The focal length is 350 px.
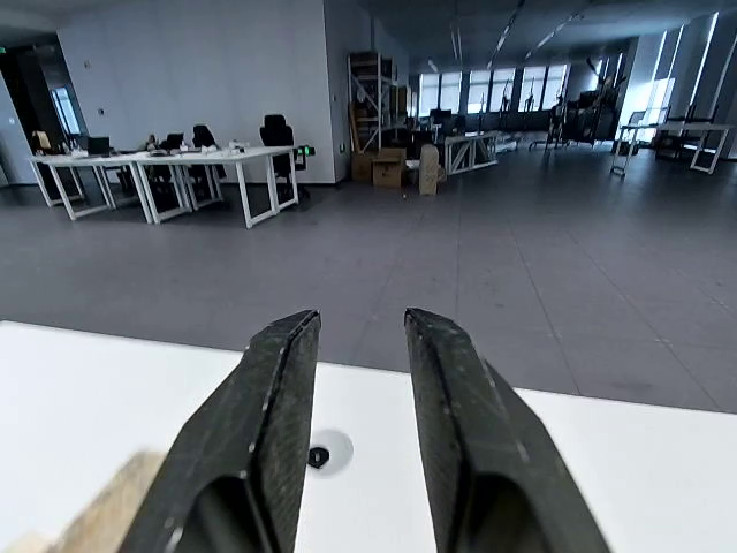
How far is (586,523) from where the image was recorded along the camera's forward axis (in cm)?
5.1

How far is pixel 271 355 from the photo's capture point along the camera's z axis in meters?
0.070

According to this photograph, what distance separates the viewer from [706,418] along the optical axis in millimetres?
386

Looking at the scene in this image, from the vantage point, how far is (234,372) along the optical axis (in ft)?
0.221

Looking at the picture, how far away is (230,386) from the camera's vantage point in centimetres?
6.4
